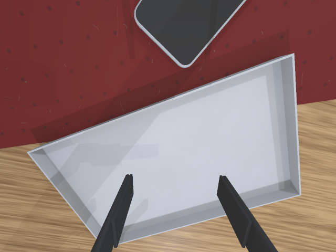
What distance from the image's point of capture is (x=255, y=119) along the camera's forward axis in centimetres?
16.3

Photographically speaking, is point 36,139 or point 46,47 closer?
point 46,47

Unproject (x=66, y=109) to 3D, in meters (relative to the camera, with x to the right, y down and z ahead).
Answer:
(-0.124, -0.020, 0.158)

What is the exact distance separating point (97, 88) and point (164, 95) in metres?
0.08

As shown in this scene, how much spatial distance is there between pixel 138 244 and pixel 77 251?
118 millimetres

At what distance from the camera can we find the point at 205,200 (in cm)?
20.2

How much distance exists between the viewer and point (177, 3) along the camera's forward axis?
121mm

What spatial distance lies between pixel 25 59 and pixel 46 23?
46 millimetres

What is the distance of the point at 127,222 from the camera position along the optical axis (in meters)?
0.21

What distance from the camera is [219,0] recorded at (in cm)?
12.1

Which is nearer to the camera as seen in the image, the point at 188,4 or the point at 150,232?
the point at 188,4

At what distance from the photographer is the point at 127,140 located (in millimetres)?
169

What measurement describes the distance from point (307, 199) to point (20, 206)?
0.46m

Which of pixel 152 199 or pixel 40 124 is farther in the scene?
pixel 152 199

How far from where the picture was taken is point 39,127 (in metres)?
0.17

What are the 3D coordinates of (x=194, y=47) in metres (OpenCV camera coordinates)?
(0.028, -0.081, 0.132)

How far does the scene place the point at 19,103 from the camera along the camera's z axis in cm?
15.5
